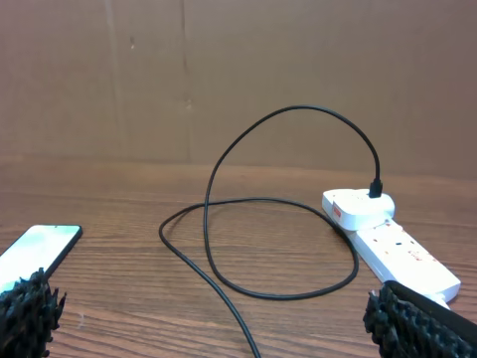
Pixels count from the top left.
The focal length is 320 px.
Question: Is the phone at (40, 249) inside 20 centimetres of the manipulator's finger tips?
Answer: No

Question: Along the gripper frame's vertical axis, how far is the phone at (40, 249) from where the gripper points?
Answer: 17.4 centimetres down

